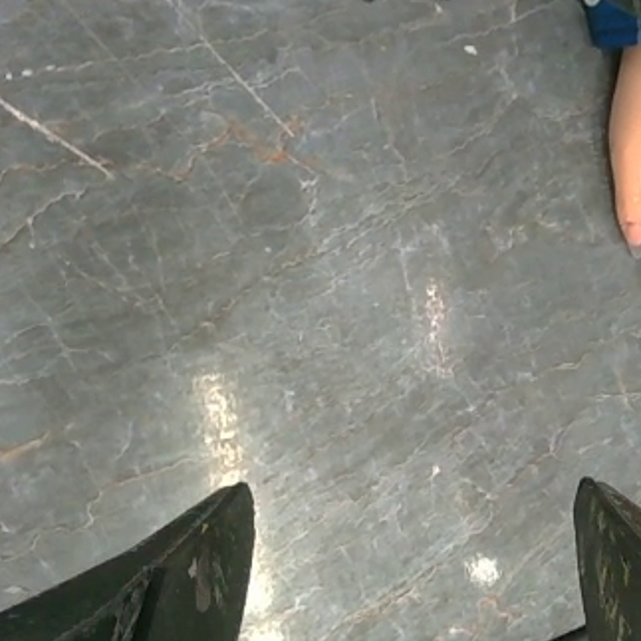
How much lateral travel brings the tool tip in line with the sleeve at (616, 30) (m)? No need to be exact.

0.12 m to the right

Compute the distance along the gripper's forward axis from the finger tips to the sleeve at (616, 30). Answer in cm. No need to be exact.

38 cm

